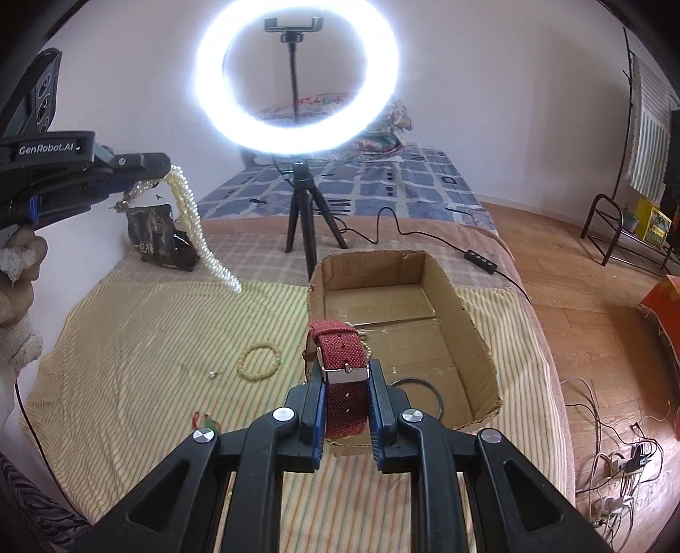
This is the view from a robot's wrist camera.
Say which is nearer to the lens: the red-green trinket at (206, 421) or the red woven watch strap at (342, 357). It's the red woven watch strap.
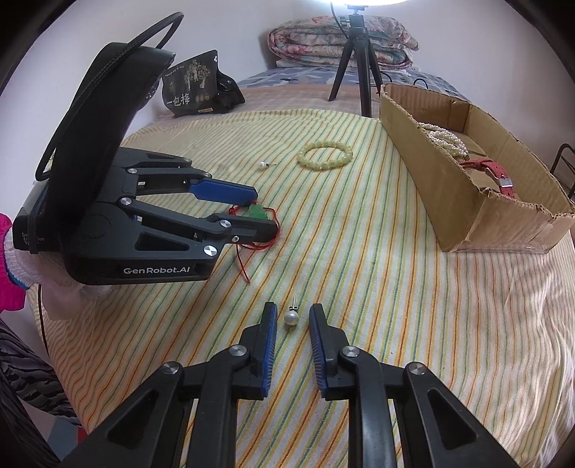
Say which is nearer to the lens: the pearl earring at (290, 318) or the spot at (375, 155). It's the pearl earring at (290, 318).
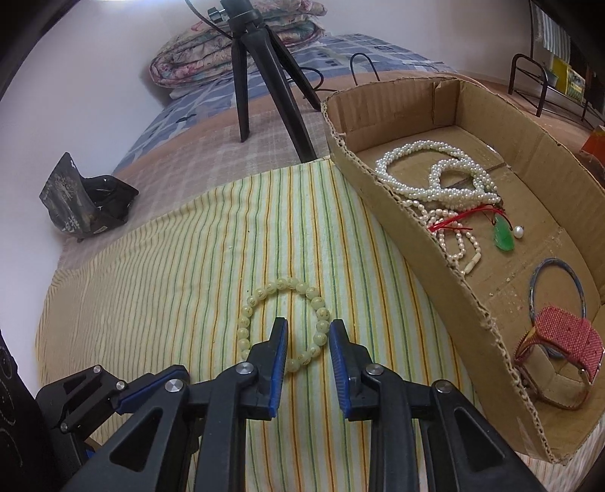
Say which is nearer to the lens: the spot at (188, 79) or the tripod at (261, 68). It's the tripod at (261, 68).
